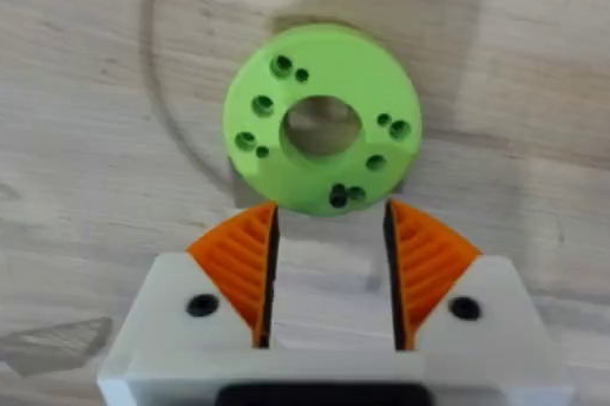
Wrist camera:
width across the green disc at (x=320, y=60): 8.7 cm.
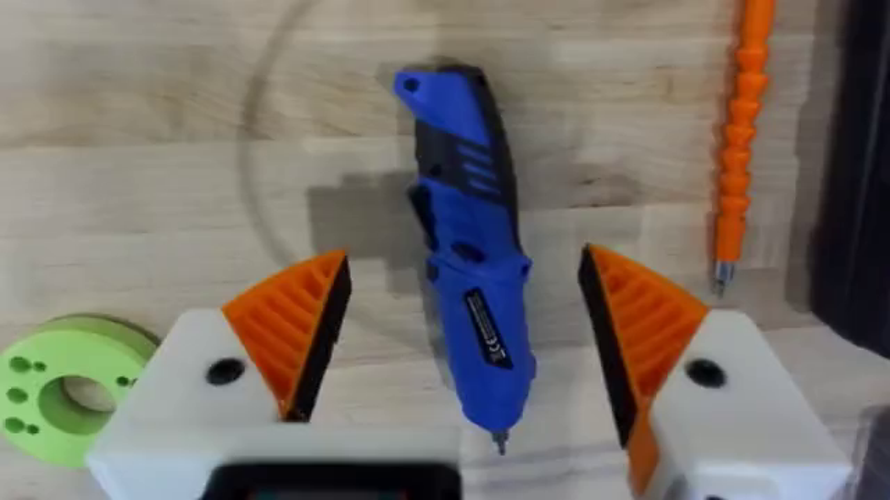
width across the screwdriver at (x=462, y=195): 4.9 cm.
